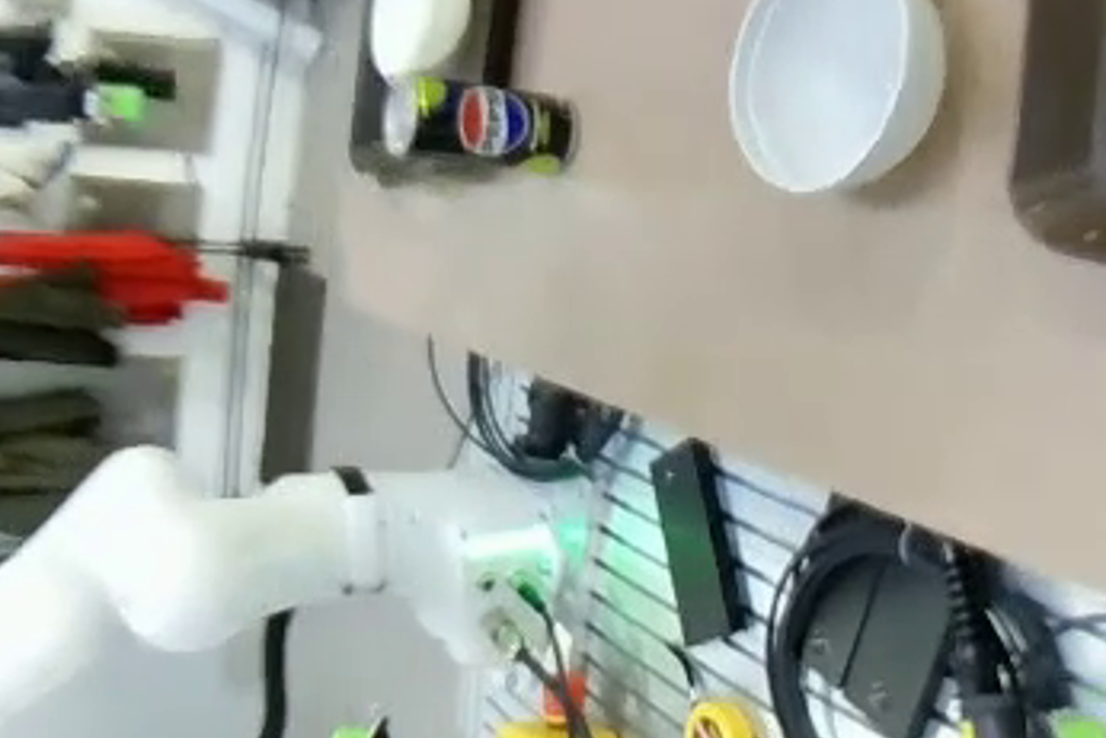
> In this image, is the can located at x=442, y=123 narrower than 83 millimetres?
yes
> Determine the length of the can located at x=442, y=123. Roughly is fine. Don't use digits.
one hundred twenty-four millimetres
